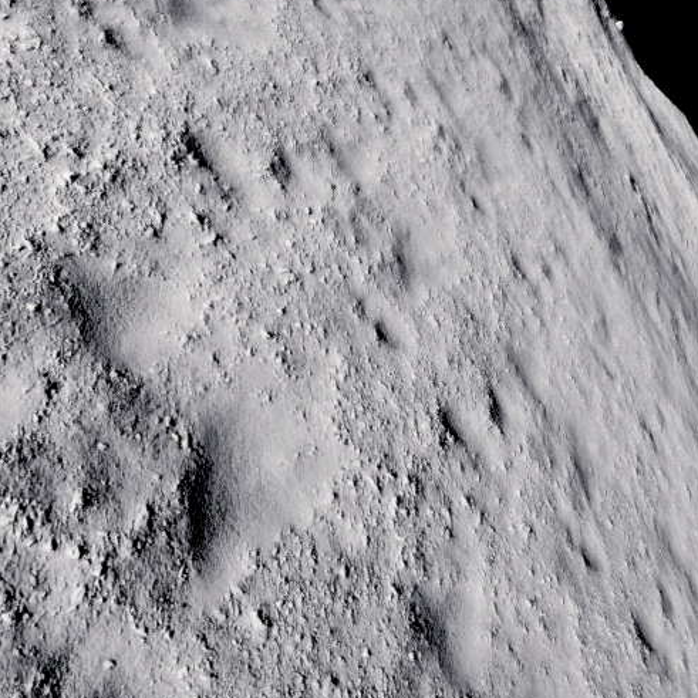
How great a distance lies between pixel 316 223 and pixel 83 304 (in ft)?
9.30

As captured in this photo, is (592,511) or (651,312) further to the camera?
(651,312)

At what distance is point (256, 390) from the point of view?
4.02 m

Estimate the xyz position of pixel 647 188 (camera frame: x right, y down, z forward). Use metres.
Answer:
(11.47, -6.14, 17.99)

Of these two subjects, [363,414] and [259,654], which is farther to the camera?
[363,414]

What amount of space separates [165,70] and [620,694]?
8.79m

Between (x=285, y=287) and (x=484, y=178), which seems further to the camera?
(x=484, y=178)

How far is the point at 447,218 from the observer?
7419mm

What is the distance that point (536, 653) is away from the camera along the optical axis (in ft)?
15.6

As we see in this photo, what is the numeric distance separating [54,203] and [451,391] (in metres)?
4.52

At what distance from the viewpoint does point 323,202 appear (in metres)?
5.70

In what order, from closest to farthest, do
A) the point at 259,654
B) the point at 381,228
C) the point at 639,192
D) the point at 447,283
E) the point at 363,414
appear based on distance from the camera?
1. the point at 259,654
2. the point at 363,414
3. the point at 381,228
4. the point at 447,283
5. the point at 639,192

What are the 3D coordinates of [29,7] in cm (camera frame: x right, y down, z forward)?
(-295, -314, 426)

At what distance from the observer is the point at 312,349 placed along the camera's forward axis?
4.61 m

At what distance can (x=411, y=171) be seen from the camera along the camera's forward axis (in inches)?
288

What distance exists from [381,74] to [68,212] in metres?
6.22

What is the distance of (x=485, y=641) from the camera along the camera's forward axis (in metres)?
4.40

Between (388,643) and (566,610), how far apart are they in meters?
2.79

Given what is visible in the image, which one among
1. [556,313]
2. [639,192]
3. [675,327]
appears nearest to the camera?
[556,313]

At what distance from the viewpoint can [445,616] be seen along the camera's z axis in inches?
167

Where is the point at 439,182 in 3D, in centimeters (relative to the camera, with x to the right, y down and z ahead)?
(151, -275, 773)

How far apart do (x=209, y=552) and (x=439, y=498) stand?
2565mm

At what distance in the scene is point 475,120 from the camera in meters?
9.68
